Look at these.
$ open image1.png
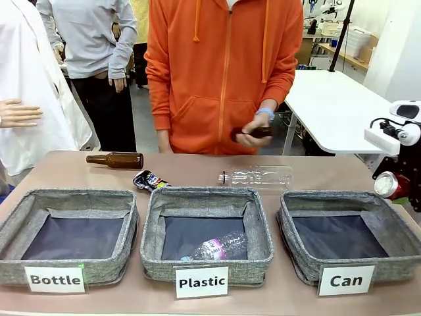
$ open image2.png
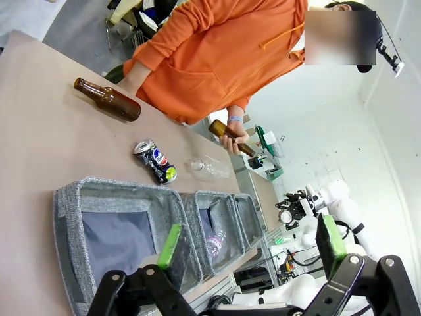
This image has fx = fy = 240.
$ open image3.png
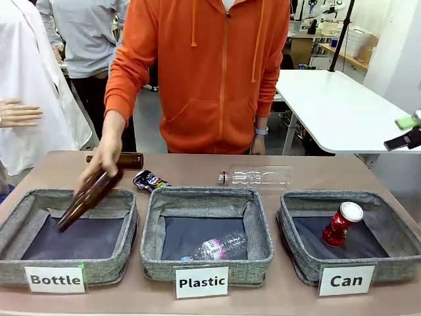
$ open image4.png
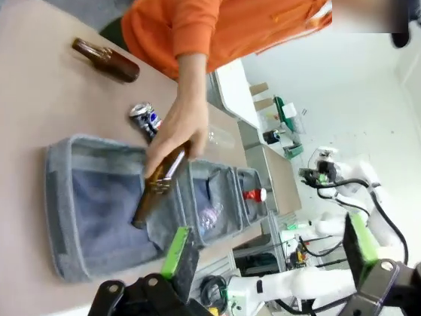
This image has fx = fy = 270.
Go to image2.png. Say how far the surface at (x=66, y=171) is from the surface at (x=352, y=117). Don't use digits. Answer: four hundred thirty-two centimetres
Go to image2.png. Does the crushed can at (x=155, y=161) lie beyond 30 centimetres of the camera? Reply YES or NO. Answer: YES
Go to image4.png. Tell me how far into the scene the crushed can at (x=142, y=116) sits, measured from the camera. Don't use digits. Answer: sixty-four centimetres
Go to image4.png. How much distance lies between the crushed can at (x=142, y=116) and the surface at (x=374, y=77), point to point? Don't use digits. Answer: four hundred eighteen centimetres
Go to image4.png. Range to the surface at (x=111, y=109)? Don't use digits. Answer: fifty-nine centimetres
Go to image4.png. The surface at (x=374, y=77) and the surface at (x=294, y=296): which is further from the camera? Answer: the surface at (x=374, y=77)
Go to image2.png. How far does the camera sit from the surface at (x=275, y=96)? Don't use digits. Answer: three hundred forty-eight centimetres
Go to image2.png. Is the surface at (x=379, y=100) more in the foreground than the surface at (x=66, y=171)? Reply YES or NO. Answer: NO
